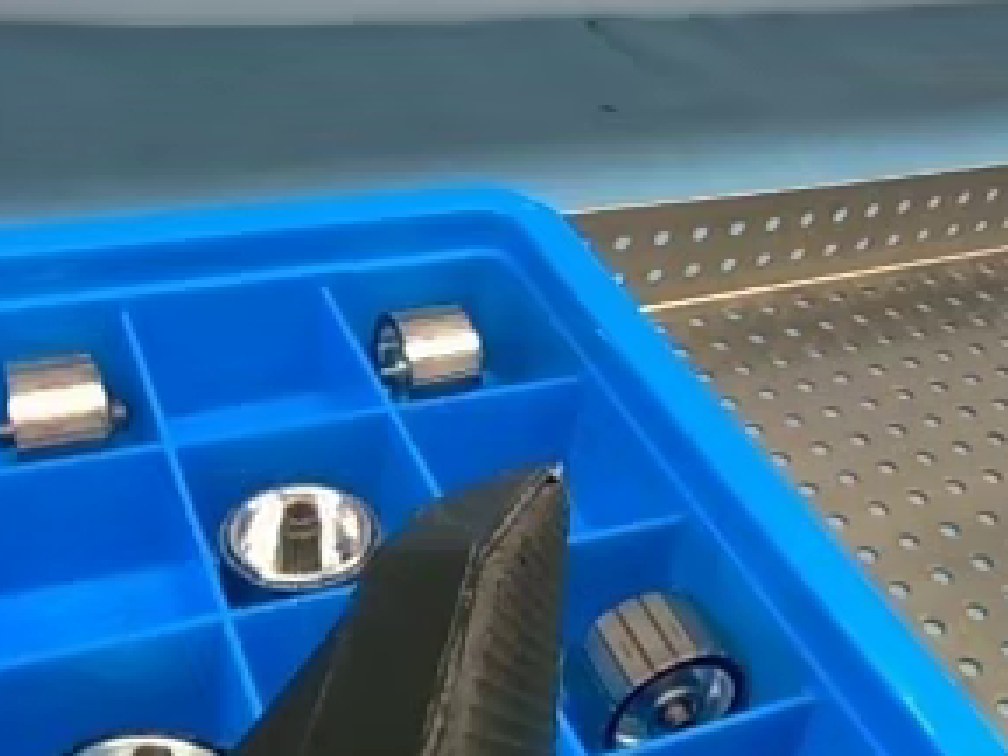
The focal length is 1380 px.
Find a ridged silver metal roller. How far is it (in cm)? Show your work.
Pixel: (663, 670)
Edge pixels: (592, 684), (719, 644)
Apparent size = sqrt((719 - 592)^2 + (684 - 644)^2) = 133 px
Physical size ≈ 2.8 cm
Depth = focal length * physical size / apparent size = 1380 * 2.8 / 133 = 29.1 cm
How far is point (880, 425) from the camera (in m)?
0.442
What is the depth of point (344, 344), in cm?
37.1
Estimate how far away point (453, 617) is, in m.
0.080
